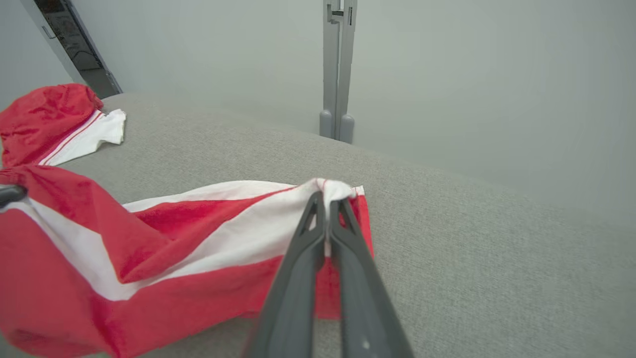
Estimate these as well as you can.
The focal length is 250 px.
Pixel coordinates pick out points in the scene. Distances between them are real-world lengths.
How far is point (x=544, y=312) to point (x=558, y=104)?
The real-world distance between point (x=544, y=312) and point (x=558, y=104) is approximately 47.2 centimetres.

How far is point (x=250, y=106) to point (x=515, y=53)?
The real-world distance between point (x=250, y=106) and point (x=515, y=53) is approximately 71.6 centimetres.

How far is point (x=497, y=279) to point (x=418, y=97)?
The real-world distance between point (x=497, y=279) and point (x=418, y=97) is approximately 46.0 centimetres.

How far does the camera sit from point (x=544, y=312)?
The camera is separated from point (x=544, y=312) by 22.3 centimetres.

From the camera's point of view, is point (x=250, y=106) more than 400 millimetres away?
Yes.

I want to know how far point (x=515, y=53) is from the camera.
From the viewpoint of this photo, point (x=515, y=53) is 45.8 centimetres away.

